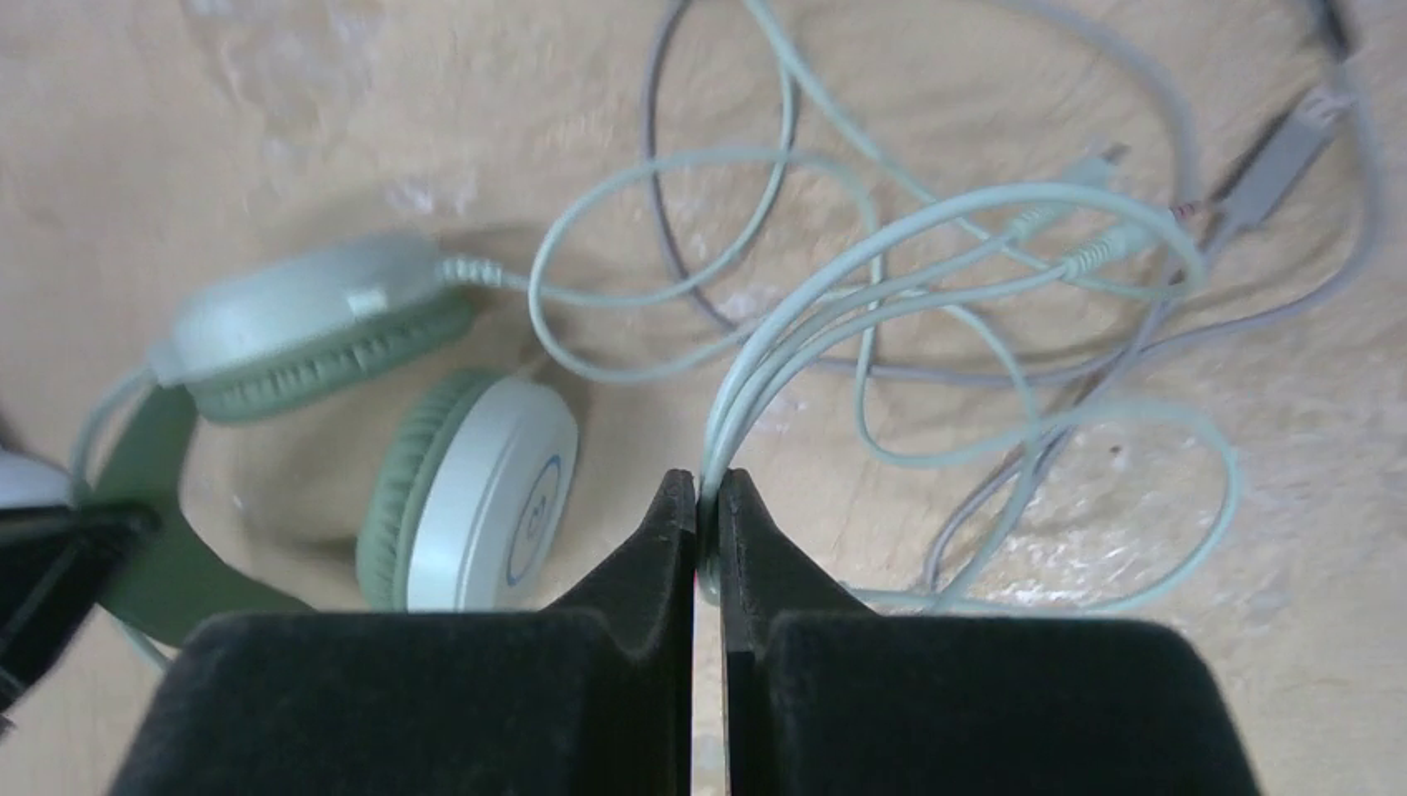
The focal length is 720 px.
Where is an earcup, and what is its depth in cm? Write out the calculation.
Location: (432, 422)
Endpoints: (367, 599), (461, 372)
Apparent span = sqrt((461 - 367)**2 + (599 - 372)**2) = 246 px
True span ~ 8.2 cm
Depth = focal length * true span / apparent span = 720 * 8.2 / 246 = 24.0 cm
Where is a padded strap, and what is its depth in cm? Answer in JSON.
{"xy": [178, 587], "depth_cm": 30.7}
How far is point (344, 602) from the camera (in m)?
0.356
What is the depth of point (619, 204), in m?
0.296
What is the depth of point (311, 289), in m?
0.250
